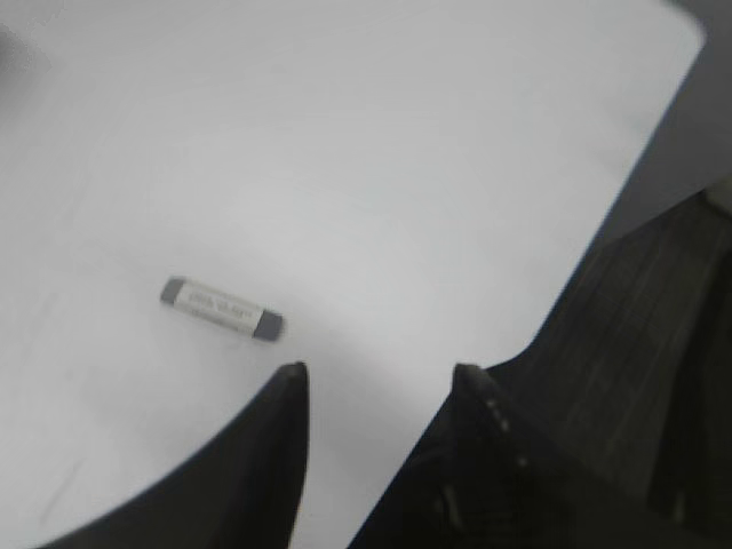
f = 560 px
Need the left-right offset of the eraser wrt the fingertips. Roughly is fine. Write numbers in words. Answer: Left by seventy-nine millimetres.
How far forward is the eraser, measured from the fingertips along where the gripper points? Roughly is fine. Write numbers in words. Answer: One hundred sixty-seven millimetres.
